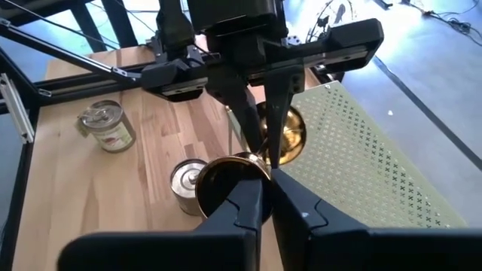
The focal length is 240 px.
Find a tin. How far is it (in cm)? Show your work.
Pixel: (186, 170)
Opposite edges: (185, 211), (189, 159)
Span in the image = sqrt((189 - 185)**2 + (211 - 159)**2) = 52 px
Real span ~ 9.7 cm
Depth = focal length * real span / span in the image = 240 * 9.7 / 52 = 44.8 cm
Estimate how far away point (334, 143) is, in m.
0.387
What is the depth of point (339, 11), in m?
1.621
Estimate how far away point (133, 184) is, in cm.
49.4
